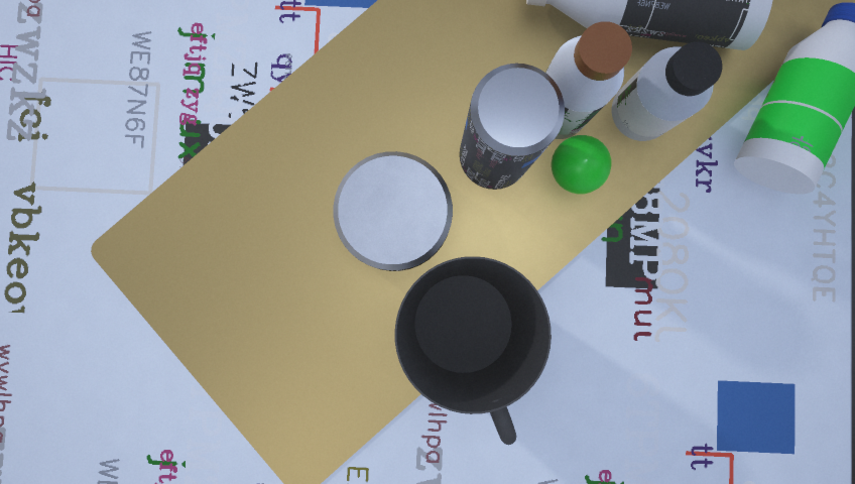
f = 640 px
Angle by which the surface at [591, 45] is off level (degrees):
0
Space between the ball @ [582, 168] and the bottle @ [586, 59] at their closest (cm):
0.4
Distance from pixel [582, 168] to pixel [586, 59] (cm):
10.2
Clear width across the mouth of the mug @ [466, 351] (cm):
8.9
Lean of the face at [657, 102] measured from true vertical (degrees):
26
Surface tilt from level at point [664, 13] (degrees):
46
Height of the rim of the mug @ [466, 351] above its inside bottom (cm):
10.4
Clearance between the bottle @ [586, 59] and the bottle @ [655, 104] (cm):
1.8
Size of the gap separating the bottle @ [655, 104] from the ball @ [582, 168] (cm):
2.5
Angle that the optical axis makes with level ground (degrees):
86
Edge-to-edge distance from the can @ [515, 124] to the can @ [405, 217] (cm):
1.9
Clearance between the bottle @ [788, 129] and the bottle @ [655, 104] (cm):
4.8
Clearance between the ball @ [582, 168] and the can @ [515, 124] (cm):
1.4
